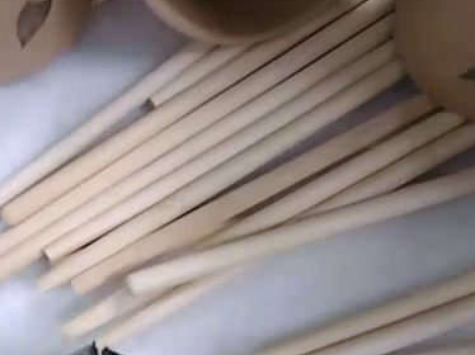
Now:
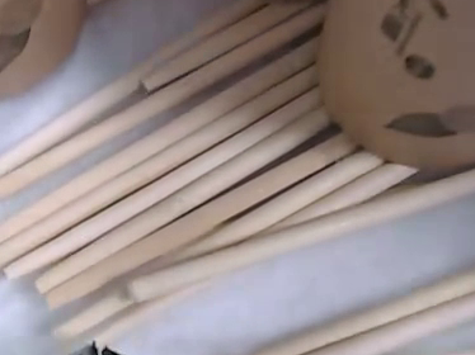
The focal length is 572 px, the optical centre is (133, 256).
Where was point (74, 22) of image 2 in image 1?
[79, 20]
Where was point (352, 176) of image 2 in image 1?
[356, 177]
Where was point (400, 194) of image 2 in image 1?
[403, 195]
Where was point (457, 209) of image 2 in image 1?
[460, 210]
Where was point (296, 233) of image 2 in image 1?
[300, 233]
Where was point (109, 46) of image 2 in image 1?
[114, 44]
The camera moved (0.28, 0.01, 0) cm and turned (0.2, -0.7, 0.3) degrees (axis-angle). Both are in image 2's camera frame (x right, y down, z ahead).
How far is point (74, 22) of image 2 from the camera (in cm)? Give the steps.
In image 1: (79, 20)
Lens distortion: small
With the camera's turn undone = (79, 20) rotated by (-0.2, 0.7, -0.3) degrees = (85, 23)
Parallax in x = 85 − 74 = 11 px
Pixels from centre = 85 − 133 = -48 px
Depth = (focal length × move right − pixels from centre × move ahead) ÷ parallax = (572 × 0.28 − (-48) × 0) ÷ 11 = (160.16 − 0) ÷ 11 = 160.16 ÷ 11 = 14.6 cm
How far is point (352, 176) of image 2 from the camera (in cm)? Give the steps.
In image 1: (356, 177)
Lens distortion: small
With the camera's turn undone = (356, 177) rotated by (-0.2, 0.7, -0.3) degrees = (364, 177)
Parallax in x = 364 − 352 = 12 px
Pixels from centre = 364 − 133 = 231 px
Depth = (focal length × move right − pixels from centre × move ahead) ÷ parallax = (572 × 0.28 − 231 × 0) ÷ 12 = (160.16 − 0) ÷ 12 = 160.16 ÷ 12 = 13.3 cm
